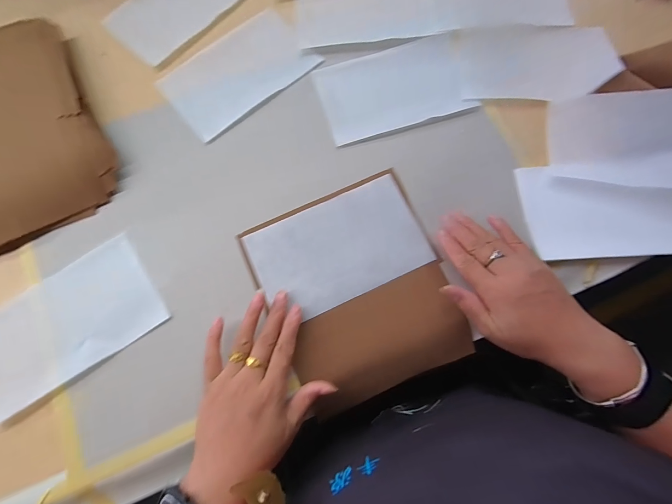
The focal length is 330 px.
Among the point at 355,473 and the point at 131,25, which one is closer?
the point at 355,473

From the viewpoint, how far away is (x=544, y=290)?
0.283m

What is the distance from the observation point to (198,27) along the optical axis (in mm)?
425

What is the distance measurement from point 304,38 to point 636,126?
400 millimetres

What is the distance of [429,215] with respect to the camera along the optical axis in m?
0.402

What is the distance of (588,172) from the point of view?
1.328ft

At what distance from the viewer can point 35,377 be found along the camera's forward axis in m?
0.314

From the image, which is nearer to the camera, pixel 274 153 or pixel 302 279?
pixel 302 279

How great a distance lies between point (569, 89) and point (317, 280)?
0.374 meters

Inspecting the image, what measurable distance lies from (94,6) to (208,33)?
15.4 cm

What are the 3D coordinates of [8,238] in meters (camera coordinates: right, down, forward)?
(-0.341, -0.014, 0.340)

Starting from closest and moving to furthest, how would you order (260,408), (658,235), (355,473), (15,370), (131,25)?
(355,473), (260,408), (15,370), (658,235), (131,25)

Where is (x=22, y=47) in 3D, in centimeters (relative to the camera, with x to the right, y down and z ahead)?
(-36.4, -23.7, 37.9)

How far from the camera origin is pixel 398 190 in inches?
14.51

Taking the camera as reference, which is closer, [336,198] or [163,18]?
[336,198]

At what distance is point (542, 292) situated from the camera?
282 mm

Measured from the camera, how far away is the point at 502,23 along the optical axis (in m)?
0.412

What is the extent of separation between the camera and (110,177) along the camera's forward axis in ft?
1.191

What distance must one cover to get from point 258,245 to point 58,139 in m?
0.239

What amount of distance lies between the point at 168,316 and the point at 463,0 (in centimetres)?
51.8

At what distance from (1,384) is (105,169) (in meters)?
0.234

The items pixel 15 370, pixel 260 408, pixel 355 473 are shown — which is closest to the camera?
pixel 355 473

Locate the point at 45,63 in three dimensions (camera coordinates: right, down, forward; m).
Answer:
(-0.334, -0.216, 0.376)
